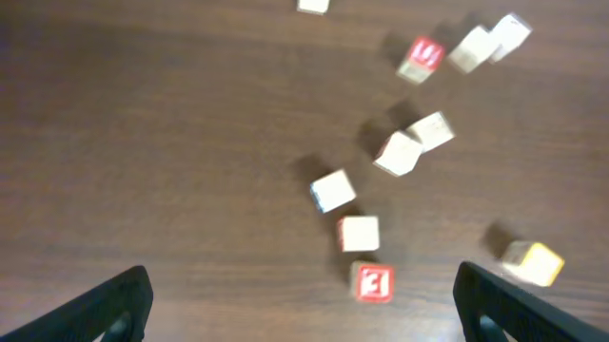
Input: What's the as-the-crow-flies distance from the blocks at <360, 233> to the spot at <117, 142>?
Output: 25.6 cm
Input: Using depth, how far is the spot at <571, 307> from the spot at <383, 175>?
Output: 23.7 cm
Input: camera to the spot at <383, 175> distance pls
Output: 32.5 cm
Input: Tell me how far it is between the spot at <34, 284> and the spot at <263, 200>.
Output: 22.3 cm
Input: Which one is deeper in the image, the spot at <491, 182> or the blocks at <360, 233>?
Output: The spot at <491, 182>
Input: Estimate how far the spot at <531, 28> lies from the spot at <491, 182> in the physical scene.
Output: 20.4 cm
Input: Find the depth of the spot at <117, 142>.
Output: 31.0 cm
